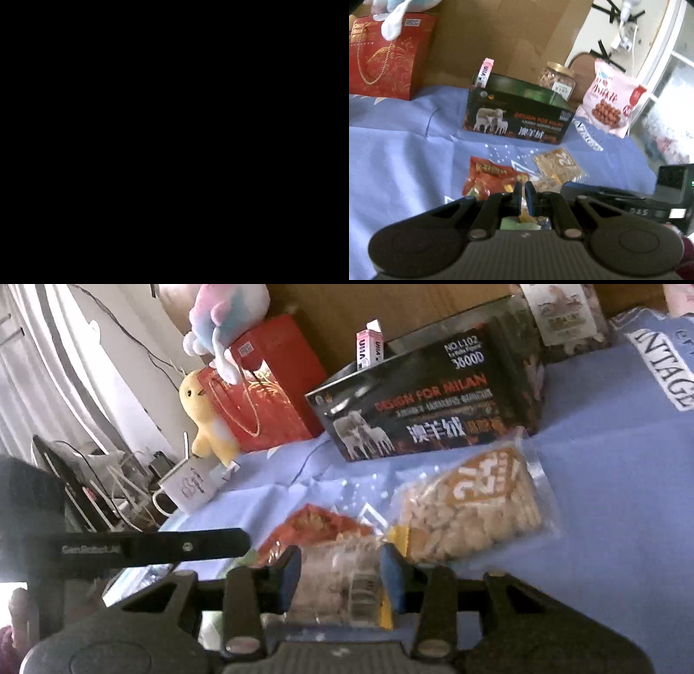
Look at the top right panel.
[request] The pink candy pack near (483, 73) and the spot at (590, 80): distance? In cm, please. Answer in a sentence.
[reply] The spot at (590, 80) lies at a distance from the pink candy pack near (483, 73) of about 39.3 centimetres.
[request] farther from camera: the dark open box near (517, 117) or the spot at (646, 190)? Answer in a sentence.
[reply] Out of the dark open box near (517, 117) and the spot at (646, 190), the one further from the camera is the spot at (646, 190).
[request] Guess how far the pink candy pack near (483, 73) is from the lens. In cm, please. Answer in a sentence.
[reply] Relative to the camera, the pink candy pack near (483, 73) sits at a depth of 29.9 centimetres.
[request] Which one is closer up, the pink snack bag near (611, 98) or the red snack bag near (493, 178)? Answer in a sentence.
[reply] Of the pink snack bag near (611, 98) and the red snack bag near (493, 178), the lower depth value goes to the red snack bag.
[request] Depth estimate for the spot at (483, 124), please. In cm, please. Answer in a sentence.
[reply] In camera coordinates, the spot at (483, 124) has a depth of 27.0 centimetres.
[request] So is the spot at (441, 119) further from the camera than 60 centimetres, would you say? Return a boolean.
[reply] false
